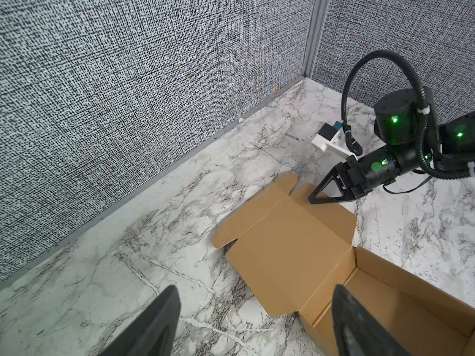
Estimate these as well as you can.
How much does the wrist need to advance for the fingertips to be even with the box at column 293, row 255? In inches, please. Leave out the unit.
6.8
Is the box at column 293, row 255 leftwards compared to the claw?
Nope
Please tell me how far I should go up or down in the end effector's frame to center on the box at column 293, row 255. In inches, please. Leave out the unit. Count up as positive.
-6.1
